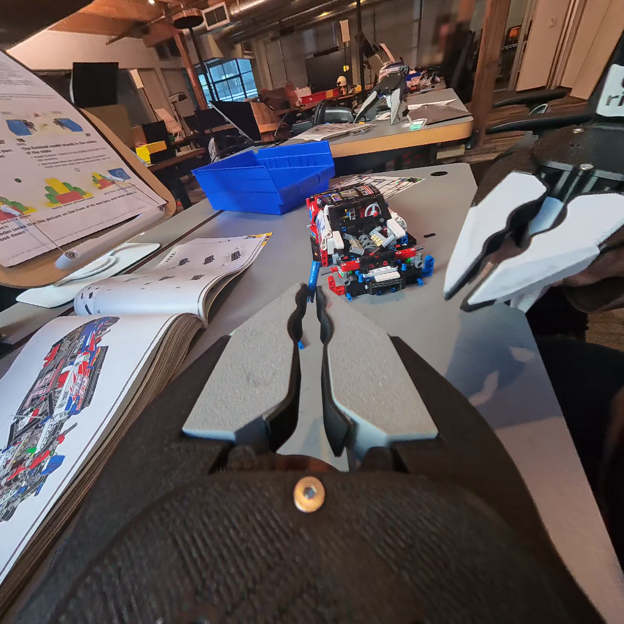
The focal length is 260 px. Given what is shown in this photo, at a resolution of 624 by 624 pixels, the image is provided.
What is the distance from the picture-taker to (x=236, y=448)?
6.1 centimetres

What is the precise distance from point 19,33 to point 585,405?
760.1 centimetres

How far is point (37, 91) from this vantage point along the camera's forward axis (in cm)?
44.0

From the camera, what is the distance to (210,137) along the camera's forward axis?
3207 millimetres

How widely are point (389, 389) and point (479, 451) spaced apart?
0.024m

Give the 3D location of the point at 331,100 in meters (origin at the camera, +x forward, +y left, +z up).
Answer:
(4.367, -0.323, 3.532)

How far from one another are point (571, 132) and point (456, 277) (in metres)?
0.137

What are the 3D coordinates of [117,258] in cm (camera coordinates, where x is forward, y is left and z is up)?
(54.3, 40.4, 11.0)

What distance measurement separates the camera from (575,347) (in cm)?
28.7

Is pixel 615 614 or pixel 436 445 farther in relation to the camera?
pixel 615 614

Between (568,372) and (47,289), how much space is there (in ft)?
2.582

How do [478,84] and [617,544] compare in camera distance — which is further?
[478,84]

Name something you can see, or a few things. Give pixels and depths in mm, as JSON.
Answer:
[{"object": "blue bin", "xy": [267, 178], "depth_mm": 522}, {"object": "small blue pin", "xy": [313, 278], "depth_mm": 144}, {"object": "printed sheet", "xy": [60, 162], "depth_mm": 420}, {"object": "open instruction book", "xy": [102, 355], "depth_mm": 247}, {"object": "grey table", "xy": [421, 324], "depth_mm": 247}]

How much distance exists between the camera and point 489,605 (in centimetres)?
3.8

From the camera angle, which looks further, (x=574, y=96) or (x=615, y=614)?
(x=574, y=96)

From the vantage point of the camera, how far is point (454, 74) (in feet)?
7.931

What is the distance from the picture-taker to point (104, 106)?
1539 mm

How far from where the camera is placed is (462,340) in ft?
0.734
